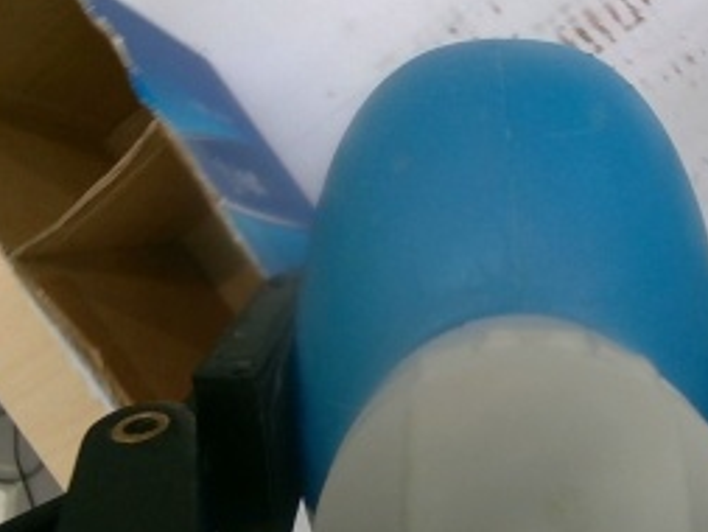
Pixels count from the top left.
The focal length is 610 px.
What's the length of the vector from the blue bottle @ [507, 211] to the spot at pixel [48, 267] in m? -> about 0.30 m
What's the z-distance of the blue bottle @ [507, 211] from the camera in m? -> about 0.07 m
The spot at pixel [513, 233] or the spot at pixel [116, 85], which one's closer? -> the spot at pixel [513, 233]
